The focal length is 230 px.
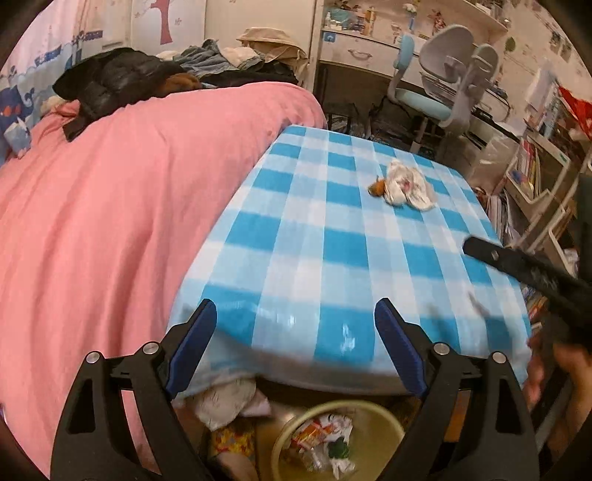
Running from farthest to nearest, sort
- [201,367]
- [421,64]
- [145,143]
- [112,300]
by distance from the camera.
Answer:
[421,64]
[145,143]
[201,367]
[112,300]

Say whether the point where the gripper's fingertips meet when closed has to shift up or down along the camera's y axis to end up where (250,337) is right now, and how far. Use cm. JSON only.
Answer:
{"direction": "down", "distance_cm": 5.2}

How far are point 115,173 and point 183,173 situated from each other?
4.44 inches

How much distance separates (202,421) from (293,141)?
0.54m

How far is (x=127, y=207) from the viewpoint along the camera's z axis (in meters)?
0.21

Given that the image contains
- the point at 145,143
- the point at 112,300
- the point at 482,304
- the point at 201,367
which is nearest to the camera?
the point at 112,300

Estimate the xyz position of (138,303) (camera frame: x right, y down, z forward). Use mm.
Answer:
(-153, 62, 180)

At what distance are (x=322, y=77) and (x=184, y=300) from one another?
4.842 ft

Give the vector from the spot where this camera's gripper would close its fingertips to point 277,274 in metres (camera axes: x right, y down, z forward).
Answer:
(-0.017, 0.000, 0.100)

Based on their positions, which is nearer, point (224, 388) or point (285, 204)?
point (224, 388)

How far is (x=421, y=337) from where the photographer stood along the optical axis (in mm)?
77

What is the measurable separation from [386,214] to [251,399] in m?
0.34

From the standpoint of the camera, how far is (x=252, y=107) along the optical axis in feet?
1.55

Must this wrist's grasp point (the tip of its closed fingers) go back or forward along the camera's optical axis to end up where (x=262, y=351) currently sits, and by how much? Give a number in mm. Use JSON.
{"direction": "forward", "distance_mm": 60}

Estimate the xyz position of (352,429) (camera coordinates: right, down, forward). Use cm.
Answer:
(13.5, 44.1, 38.4)

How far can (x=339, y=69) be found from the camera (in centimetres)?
133.4

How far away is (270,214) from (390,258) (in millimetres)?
164

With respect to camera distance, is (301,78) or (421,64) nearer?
(421,64)

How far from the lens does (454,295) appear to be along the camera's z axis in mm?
231

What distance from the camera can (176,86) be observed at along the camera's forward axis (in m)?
0.64

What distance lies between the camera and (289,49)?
31.01 inches

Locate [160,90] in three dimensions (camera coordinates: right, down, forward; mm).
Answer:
(-507, -569, 611)

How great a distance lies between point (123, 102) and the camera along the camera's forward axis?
50.5cm

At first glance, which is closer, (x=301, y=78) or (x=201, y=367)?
(x=201, y=367)

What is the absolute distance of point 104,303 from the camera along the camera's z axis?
0.498 feet

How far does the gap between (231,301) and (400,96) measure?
109.5 centimetres

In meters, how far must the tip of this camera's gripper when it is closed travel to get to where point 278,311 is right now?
0.08
